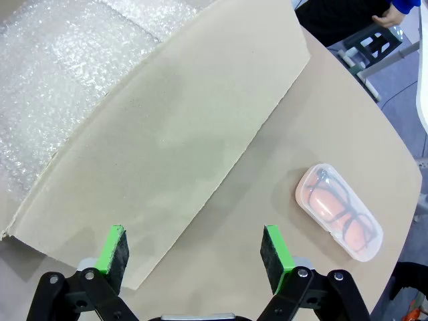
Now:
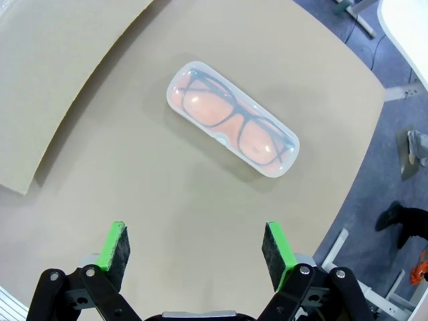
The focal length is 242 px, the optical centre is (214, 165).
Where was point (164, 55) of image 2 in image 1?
[295, 149]
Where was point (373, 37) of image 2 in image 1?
[378, 101]
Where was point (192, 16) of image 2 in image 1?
[315, 109]
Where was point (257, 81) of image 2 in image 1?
[358, 179]
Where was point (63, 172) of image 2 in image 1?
[182, 266]
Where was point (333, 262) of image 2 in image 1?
hidden
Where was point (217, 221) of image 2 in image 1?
hidden
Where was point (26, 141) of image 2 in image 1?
[155, 237]
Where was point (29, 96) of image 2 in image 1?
[173, 183]
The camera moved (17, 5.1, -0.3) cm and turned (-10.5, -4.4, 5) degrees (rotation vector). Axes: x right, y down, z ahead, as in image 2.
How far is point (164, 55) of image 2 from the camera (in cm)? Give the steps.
Same point in image 1: (295, 149)
Lens distortion: too large to triangulate
Estimated depth ≈ 25.9 cm
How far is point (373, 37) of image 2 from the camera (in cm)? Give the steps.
Same point in image 1: (378, 101)
Lens distortion: too large to triangulate
Estimated depth ≈ 125.2 cm
